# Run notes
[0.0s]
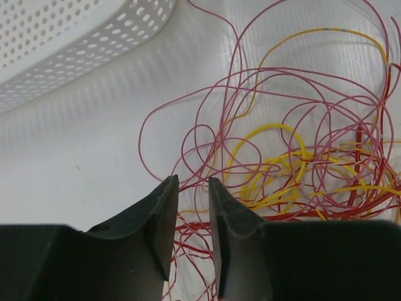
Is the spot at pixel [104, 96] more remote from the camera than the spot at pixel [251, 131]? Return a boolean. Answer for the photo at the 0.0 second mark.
True

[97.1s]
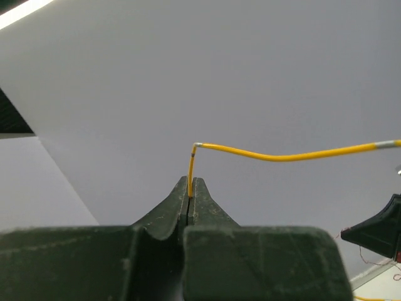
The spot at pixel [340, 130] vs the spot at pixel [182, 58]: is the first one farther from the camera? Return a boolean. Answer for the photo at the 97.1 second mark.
True

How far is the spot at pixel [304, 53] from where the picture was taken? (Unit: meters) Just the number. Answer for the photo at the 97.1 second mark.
0.690

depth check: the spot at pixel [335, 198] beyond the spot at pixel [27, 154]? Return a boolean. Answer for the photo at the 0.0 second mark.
False

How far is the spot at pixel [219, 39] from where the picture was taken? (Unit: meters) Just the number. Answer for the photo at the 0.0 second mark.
0.212

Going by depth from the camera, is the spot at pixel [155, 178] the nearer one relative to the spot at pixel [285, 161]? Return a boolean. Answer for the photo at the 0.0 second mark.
False

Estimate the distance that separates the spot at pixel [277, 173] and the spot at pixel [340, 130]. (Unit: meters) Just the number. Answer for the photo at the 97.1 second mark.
0.235

